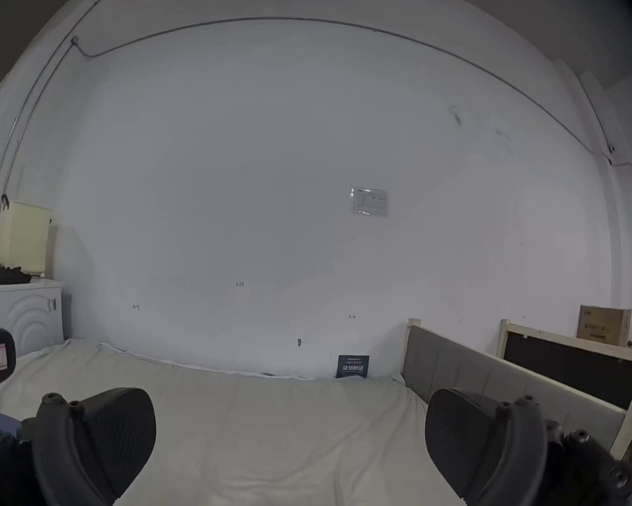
the spot at column 273, row 60 vs the spot at column 415, row 370 nearer:
The spot at column 415, row 370
farther target (the spot at column 362, row 132, the spot at column 219, row 310):
The spot at column 362, row 132
the spot at column 391, row 354 z-depth:
1.27 m
the spot at column 258, row 151 z distance from camera:
1.30 m
the spot at column 362, row 132 to the spot at column 258, row 151 dist:
0.64 m
camera depth of the spot at column 371, row 178:
1.36 m
distance the spot at column 273, row 60 to the spot at column 391, row 354:
2.08 m
